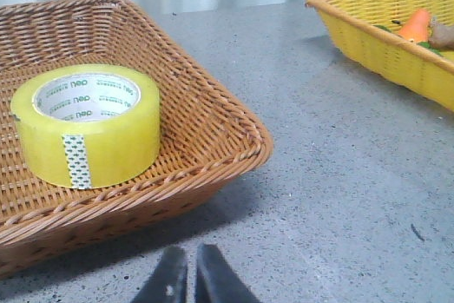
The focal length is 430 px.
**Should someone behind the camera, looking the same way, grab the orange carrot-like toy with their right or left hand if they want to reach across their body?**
Left.

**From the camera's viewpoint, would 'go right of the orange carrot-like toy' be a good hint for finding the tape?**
No.

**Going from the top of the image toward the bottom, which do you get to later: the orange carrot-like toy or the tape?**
The tape.

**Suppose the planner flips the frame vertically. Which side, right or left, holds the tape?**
Left.

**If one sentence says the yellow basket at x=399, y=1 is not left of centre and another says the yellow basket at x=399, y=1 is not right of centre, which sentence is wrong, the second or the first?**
The second.

